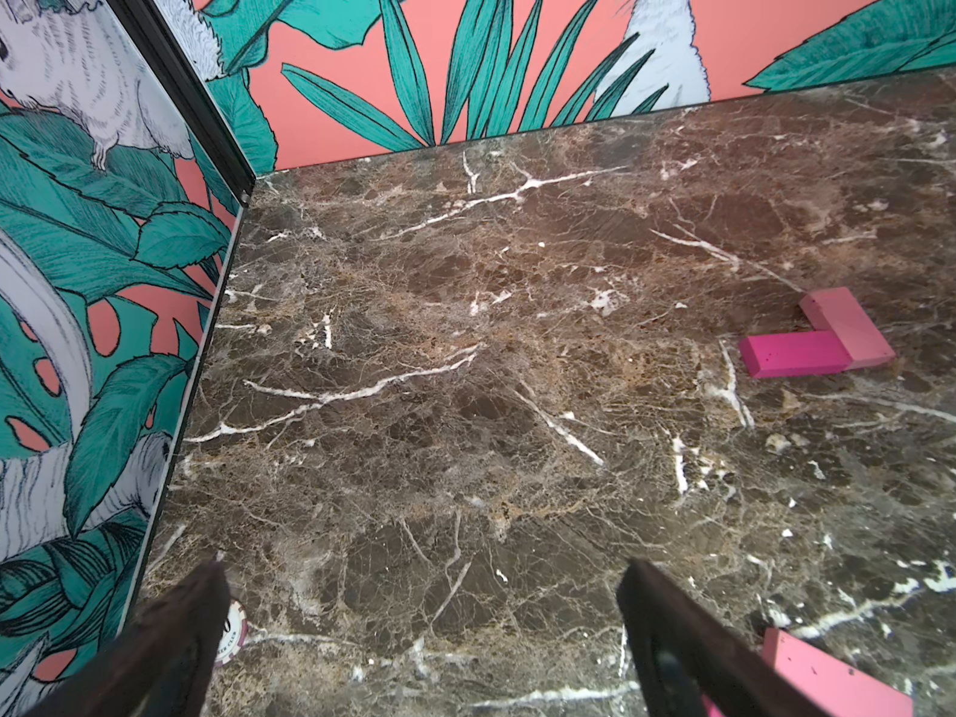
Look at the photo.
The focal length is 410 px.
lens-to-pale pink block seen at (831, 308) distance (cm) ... 32.1
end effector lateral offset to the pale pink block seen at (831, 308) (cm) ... 32.6 right
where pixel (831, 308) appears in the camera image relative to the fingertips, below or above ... above
